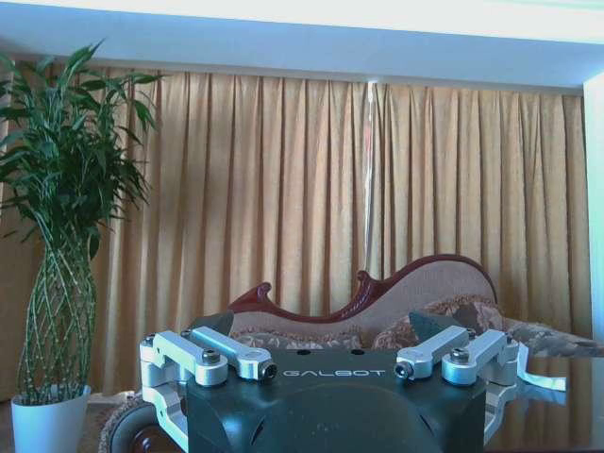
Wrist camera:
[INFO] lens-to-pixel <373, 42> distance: 2.10 meters
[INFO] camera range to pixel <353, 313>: 2.12 meters
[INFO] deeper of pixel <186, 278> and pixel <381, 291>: pixel <186, 278>
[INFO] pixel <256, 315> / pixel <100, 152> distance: 1.13 meters
